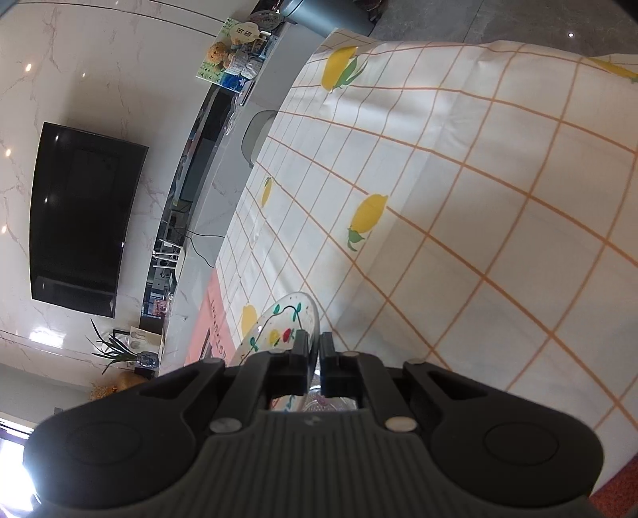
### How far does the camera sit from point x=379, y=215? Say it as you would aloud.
two hundred six millimetres

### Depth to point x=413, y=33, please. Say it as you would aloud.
seven hundred seventy-two millimetres

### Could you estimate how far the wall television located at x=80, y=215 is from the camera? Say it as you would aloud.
one thousand two hundred sixty-one millimetres

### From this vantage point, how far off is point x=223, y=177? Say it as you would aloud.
one thousand three hundred seventy-one millimetres

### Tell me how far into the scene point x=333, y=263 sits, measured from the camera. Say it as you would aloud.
two hundred forty-two millimetres

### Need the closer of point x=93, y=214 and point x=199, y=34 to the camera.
point x=199, y=34

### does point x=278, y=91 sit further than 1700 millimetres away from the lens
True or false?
false

